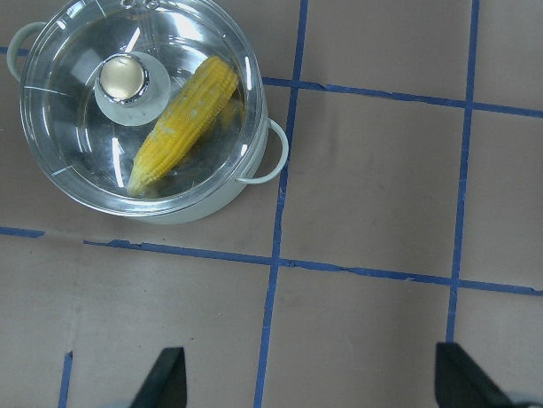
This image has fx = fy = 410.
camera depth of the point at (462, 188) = 542 millimetres
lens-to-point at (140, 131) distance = 473 millimetres
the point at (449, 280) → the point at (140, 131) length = 428 millimetres
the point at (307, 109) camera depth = 549 millimetres
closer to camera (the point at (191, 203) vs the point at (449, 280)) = the point at (191, 203)
